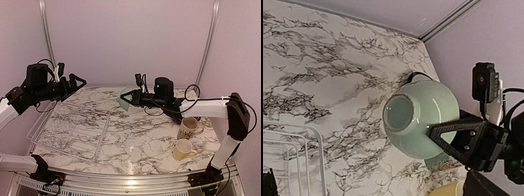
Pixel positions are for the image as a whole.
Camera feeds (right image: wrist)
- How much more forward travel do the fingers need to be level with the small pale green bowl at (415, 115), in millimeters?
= 158
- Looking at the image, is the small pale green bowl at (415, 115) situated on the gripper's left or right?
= right
